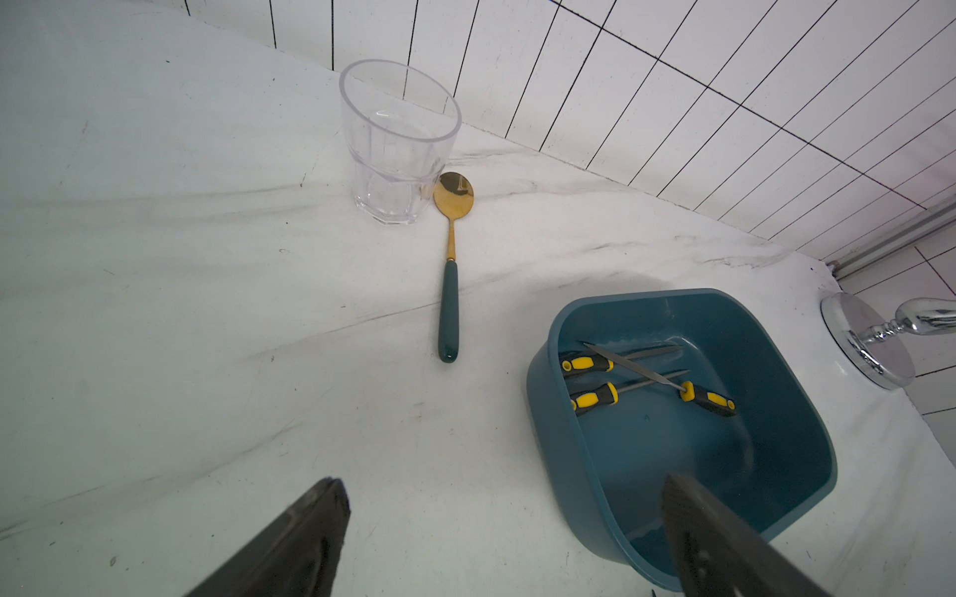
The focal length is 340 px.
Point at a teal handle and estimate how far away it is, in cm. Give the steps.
Position in the image: (449, 287)
Edges: (448, 260), (448, 362)
Apparent size = 362 - 260 = 102 px
Physical size ~ 8.4 cm
Distance from the camera = focal length * physical size / apparent size = 340 * 8.4 / 102 = 28.0 cm
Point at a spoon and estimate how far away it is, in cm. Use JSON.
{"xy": [453, 189], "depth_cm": 31.7}
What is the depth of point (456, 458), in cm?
22.0
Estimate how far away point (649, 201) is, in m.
0.485
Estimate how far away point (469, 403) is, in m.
0.240
